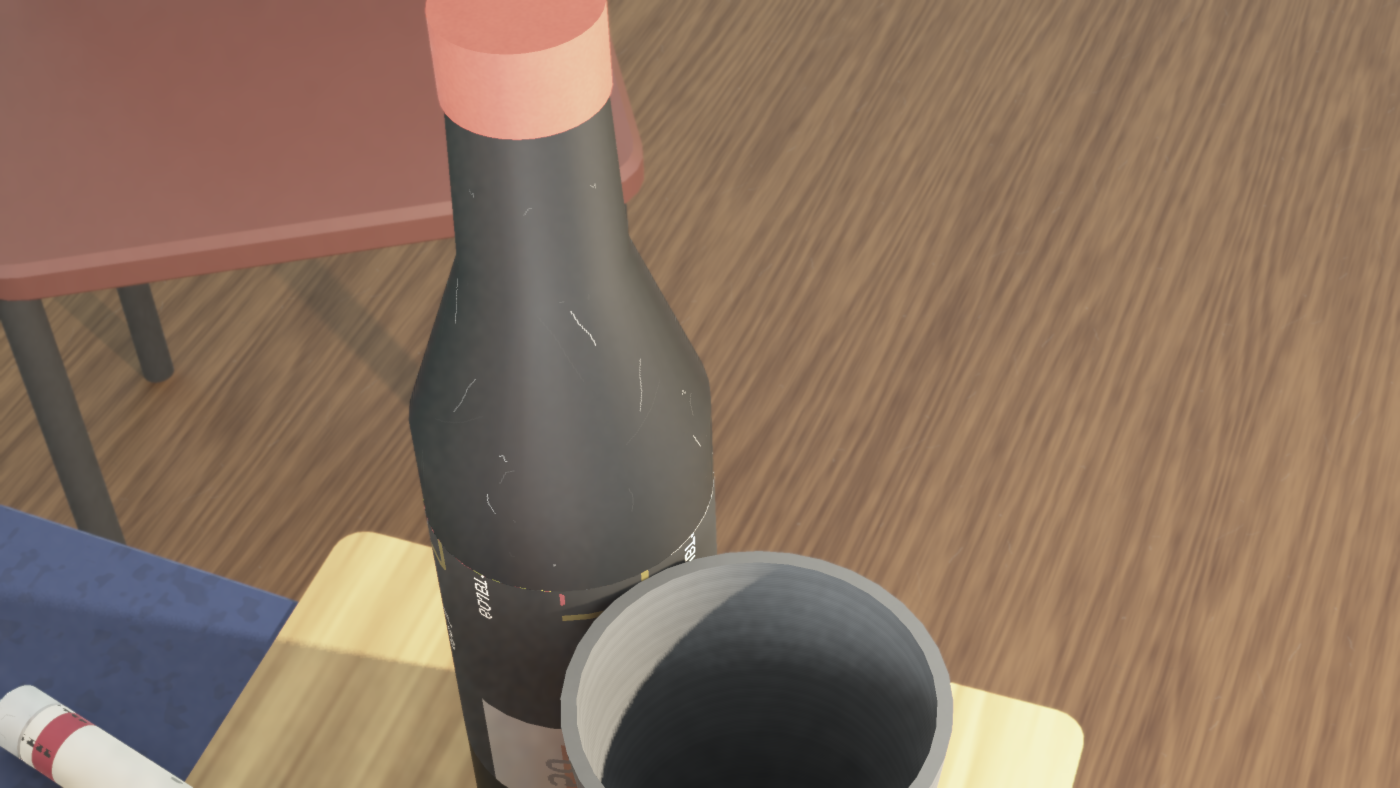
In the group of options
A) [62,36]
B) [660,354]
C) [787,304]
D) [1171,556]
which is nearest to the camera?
[660,354]

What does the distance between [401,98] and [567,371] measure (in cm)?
102.2

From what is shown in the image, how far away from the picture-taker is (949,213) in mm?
1967

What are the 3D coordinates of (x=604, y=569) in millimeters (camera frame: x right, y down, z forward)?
(-19, 34, 390)

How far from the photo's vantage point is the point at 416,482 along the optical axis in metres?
1.730

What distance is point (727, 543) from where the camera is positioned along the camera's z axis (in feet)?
5.479

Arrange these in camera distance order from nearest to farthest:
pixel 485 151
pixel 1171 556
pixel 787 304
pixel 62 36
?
pixel 485 151 → pixel 62 36 → pixel 1171 556 → pixel 787 304

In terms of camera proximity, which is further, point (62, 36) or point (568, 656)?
point (62, 36)

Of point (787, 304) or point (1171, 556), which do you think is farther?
point (787, 304)

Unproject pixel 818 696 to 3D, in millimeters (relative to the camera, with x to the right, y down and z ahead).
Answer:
(25, 63, 418)

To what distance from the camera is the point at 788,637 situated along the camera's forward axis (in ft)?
1.348

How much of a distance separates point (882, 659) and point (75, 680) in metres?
0.239

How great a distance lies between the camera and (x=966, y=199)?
1.982 metres

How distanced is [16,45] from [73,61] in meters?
0.050

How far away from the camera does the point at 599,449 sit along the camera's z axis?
373 mm

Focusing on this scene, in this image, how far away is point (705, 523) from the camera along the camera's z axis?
16.05 inches

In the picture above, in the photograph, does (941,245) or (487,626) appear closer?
(487,626)

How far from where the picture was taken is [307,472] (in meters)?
1.742

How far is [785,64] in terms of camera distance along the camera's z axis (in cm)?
215.3

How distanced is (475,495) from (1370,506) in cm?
143.4

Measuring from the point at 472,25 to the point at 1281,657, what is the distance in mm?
1361

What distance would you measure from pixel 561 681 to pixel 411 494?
4.350ft

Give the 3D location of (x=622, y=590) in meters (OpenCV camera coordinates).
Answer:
(-0.015, 0.039, 0.396)
